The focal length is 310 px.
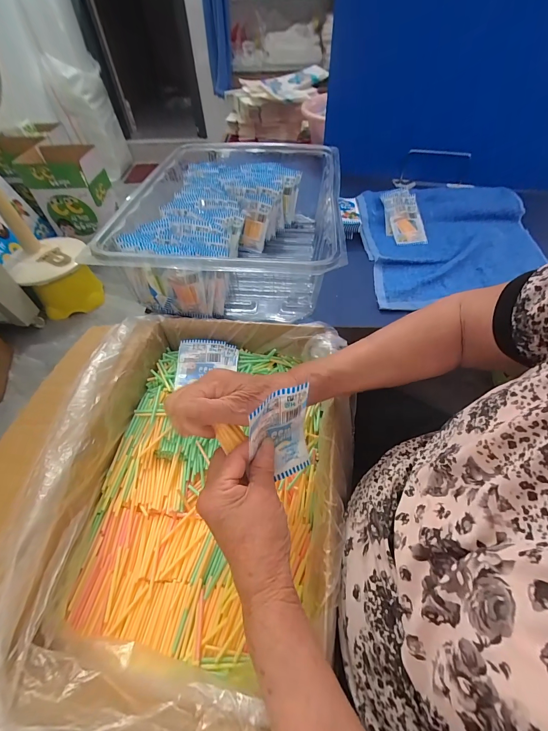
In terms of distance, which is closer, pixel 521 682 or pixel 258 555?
pixel 521 682

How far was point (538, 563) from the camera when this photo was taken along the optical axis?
0.513 ft

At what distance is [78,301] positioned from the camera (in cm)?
146.7

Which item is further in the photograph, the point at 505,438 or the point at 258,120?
the point at 258,120

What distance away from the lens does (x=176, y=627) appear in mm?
303

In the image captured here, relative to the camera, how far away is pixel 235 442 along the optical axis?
0.284 metres

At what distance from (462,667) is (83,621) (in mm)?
337

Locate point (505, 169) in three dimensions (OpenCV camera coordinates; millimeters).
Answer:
(577, -489, 767)

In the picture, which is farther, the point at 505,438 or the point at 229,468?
the point at 229,468

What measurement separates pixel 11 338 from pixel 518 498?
179.5 centimetres

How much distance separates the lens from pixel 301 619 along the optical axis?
0.213m

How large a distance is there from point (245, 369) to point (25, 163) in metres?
1.839

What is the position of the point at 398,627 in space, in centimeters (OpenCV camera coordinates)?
(9.2, 19.3, 22.7)

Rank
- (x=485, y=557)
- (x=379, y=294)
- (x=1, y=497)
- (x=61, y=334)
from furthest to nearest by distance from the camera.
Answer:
(x=61, y=334) → (x=379, y=294) → (x=1, y=497) → (x=485, y=557)

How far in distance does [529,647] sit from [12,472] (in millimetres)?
461

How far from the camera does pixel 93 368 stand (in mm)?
369

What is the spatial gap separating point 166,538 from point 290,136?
1.303m

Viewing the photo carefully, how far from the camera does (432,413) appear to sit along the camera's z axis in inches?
17.86

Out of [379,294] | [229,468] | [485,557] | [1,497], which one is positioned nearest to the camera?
[485,557]

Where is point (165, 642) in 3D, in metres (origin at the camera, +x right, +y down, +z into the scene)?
(-0.104, 0.266, 0.296)

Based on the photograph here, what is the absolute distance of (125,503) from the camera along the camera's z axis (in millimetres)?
372

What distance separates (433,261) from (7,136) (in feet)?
8.059

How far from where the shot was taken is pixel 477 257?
1.961ft
